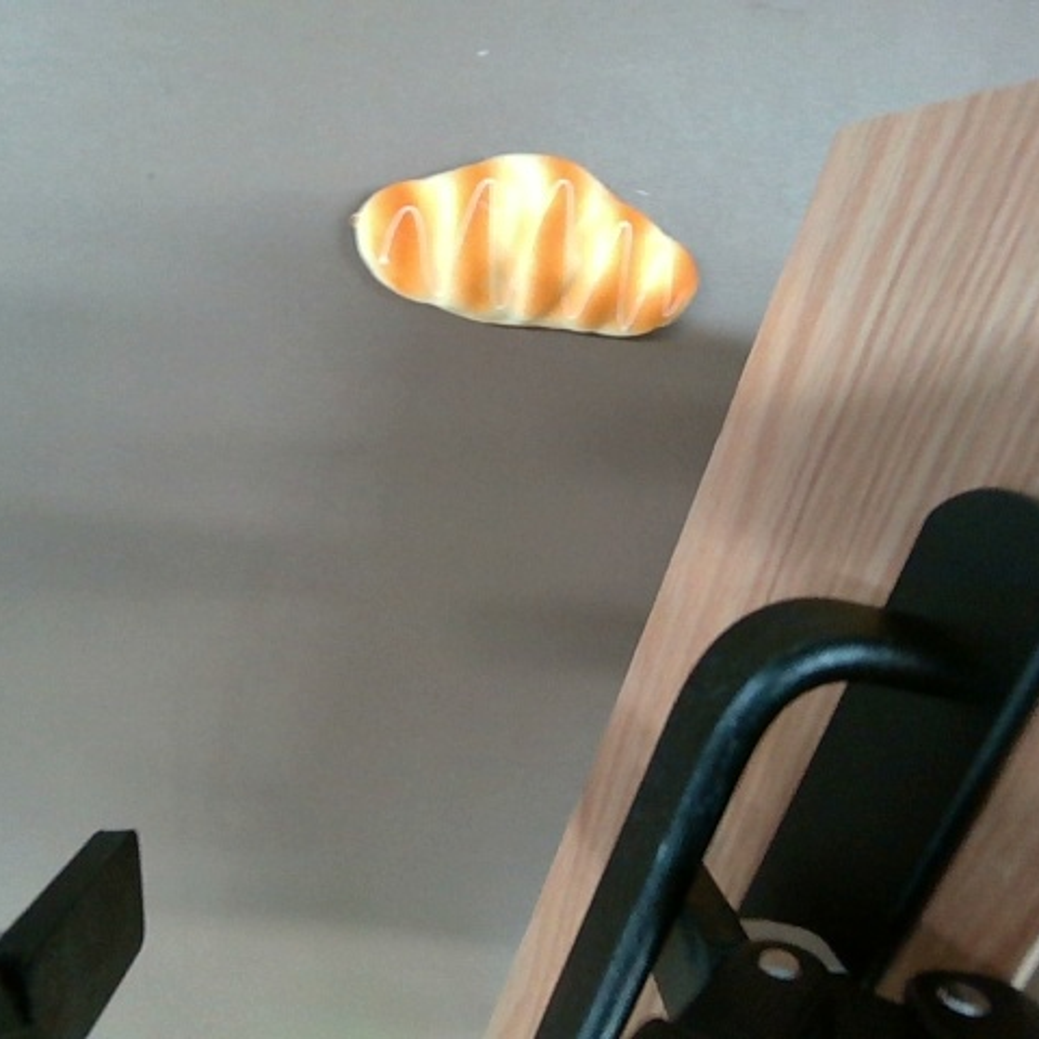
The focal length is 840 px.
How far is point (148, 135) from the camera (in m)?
0.316
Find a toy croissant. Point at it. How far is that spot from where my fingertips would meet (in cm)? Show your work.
Where the fingertips would meet: pixel (381, 801), depth ~ 16.3 cm
Toy croissant: pixel (527, 243), depth ~ 30.6 cm
Ahead = object depth - fingertip depth = 30.6 - 16.3 = 14.3 cm
Right of the fingertips ~ 4.2 cm
Down from the fingertips ~ -15.8 cm
Distance = sqrt(ahead**2 + right**2 + down**2) = sqrt(14.3**2 + 4.2**2 + (-15.8)**2) = 21.7 cm
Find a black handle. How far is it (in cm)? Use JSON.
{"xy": [959, 695], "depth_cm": 11.5}
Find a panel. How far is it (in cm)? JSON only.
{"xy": [827, 436], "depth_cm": 15.6}
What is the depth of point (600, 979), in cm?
12.5
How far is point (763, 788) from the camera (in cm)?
15.5
